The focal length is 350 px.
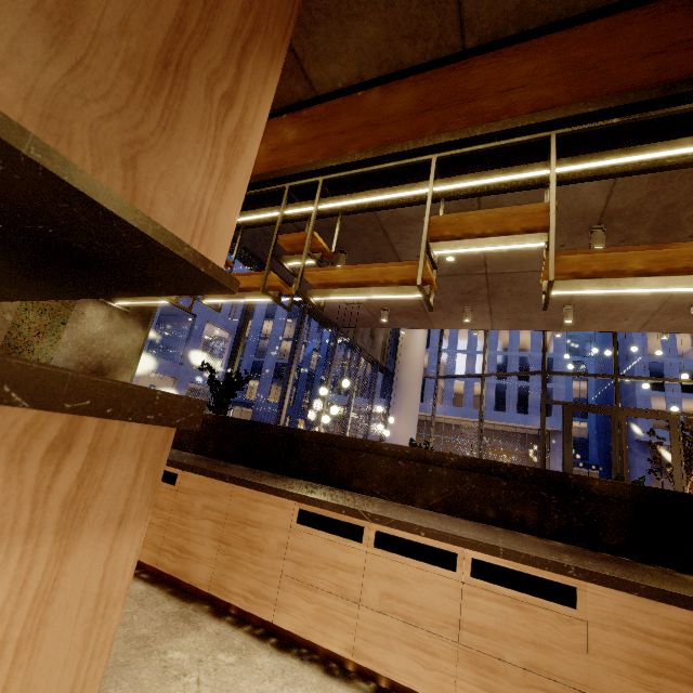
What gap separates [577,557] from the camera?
172 cm

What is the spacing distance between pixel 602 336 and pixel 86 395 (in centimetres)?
5211

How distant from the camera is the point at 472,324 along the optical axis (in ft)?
29.3

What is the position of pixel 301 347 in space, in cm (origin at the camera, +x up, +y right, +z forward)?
(-8, -626, 4828)

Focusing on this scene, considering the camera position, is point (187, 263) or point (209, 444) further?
point (209, 444)

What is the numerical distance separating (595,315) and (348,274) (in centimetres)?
680

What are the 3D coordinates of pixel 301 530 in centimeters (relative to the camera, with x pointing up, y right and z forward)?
(-110, -27, 207)

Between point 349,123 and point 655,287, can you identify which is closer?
point 655,287

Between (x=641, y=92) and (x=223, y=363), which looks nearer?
(x=641, y=92)

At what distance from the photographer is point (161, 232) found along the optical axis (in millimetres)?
1000

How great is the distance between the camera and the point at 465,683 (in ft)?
5.10

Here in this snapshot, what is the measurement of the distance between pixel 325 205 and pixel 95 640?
3.54 meters

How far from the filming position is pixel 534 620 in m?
1.53

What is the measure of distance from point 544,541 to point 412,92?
3.72 meters

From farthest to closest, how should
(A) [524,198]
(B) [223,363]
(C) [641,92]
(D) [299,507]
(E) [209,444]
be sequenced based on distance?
(B) [223,363] → (A) [524,198] → (E) [209,444] → (C) [641,92] → (D) [299,507]

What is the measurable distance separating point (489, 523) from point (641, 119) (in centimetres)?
290

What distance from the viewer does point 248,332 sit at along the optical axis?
55.8 meters

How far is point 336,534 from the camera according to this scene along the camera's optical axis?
78.2 inches

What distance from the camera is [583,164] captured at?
8.65ft

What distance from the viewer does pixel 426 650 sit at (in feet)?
5.41

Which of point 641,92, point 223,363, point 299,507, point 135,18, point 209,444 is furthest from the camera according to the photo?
point 223,363

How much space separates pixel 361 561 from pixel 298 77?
428 centimetres

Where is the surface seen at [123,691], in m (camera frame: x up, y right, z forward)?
(-1.45, -0.93, 1.45)
